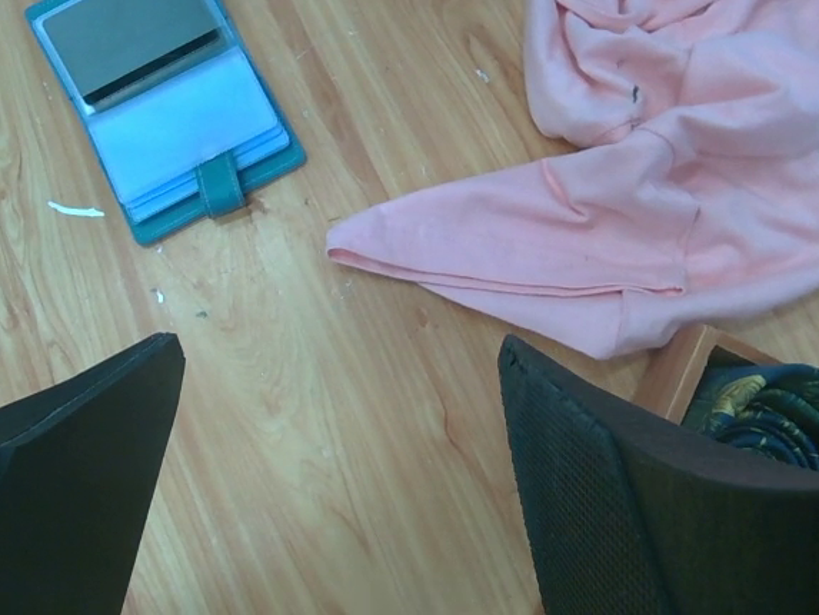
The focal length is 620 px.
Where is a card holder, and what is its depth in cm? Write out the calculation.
Position in the image: (187, 129)
Edge pixels: (88, 132), (244, 48)
Size in the image = √((244 - 88)² + (132 - 48)²) = 177 px
Physical size ≈ 9.9 cm
Depth = focal length × physical size / size in the image = 620 × 9.9 / 177 = 34.7 cm
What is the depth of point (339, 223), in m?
0.336
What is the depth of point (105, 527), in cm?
10.8
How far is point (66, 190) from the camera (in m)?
0.347
